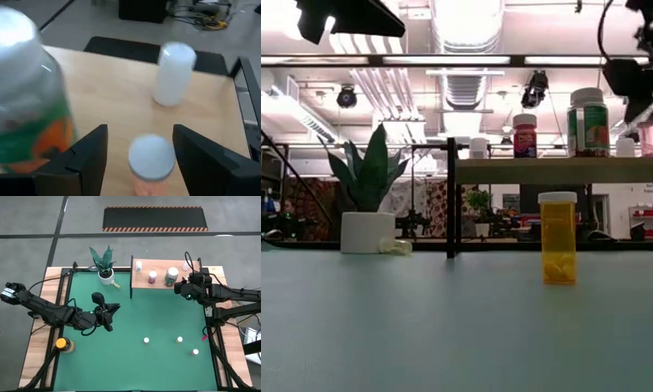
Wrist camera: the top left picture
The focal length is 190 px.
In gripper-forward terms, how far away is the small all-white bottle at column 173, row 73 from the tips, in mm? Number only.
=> 80
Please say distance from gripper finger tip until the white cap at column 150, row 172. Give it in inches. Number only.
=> 0.8
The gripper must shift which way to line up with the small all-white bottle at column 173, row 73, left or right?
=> right
